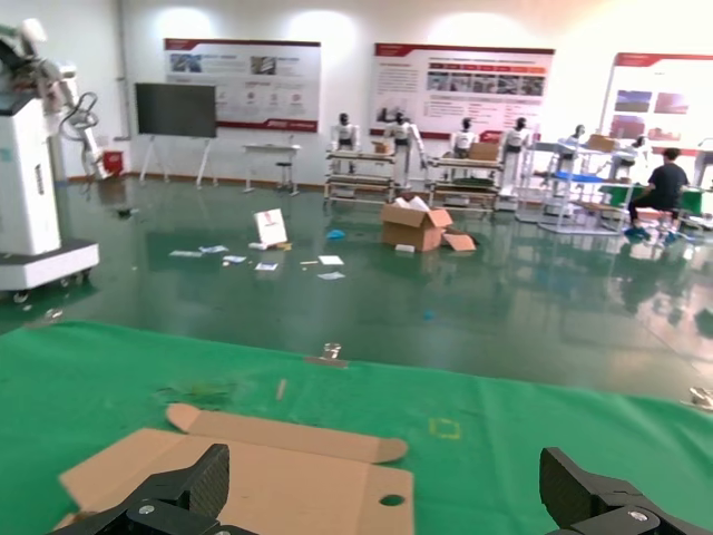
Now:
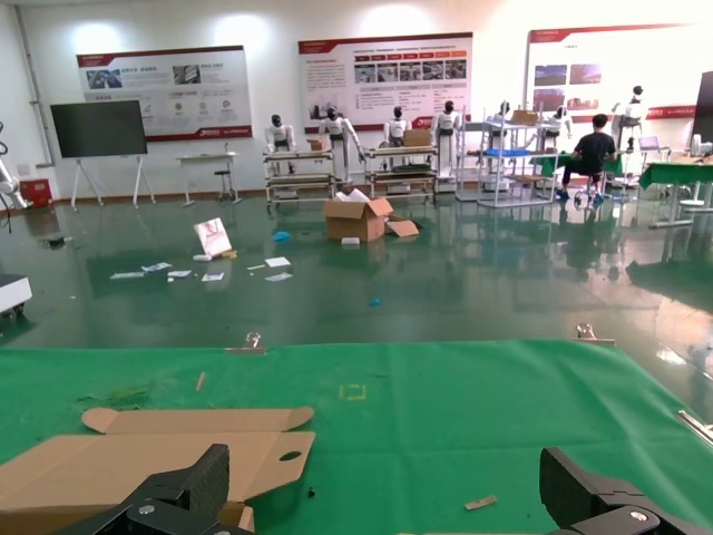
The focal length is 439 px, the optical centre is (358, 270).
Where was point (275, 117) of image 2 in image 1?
[343, 116]
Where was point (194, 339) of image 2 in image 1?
[243, 326]
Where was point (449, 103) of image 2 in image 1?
[521, 119]
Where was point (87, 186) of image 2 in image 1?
[156, 163]
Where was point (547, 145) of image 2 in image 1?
[621, 174]
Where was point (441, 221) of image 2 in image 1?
[496, 239]
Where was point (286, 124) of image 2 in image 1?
[353, 123]
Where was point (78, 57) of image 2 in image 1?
[165, 40]
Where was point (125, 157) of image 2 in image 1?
[195, 139]
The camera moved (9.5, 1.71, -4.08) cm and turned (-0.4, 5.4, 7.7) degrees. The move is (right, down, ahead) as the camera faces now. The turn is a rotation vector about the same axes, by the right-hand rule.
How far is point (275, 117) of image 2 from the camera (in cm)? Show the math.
Same point in image 1: (343, 116)
Lens distortion: small
Corrected for the turn = (343, 116) rotated by (0.4, -5.4, -7.7) degrees = (280, 117)
Shift in x = 280 - 275 = 5 px, too small to triangulate
Estimated depth ≈ 666.5 cm
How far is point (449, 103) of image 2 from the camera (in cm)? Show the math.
Same point in image 1: (521, 119)
Lens distortion: small
Corrected for the turn = (521, 119) rotated by (0.4, -5.4, -7.7) degrees = (455, 103)
Shift in x = 455 - 449 = 6 px, too small to triangulate
Estimated depth ≈ 672.1 cm
